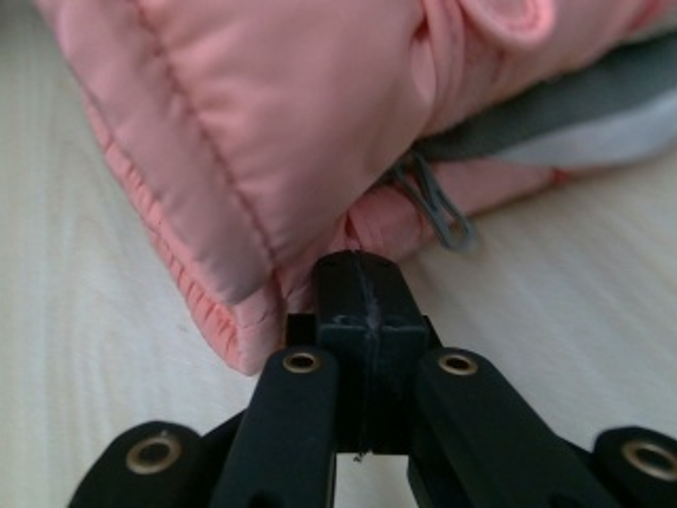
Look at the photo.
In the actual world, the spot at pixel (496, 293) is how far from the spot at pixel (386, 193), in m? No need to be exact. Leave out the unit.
0.04
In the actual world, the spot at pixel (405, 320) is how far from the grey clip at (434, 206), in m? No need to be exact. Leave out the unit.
0.05
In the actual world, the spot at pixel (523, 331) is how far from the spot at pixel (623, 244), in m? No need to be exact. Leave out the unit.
0.04
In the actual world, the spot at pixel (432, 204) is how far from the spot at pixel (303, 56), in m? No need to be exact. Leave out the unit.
0.05
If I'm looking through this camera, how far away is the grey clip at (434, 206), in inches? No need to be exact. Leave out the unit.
5
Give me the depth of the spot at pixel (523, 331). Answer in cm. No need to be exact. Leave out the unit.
12
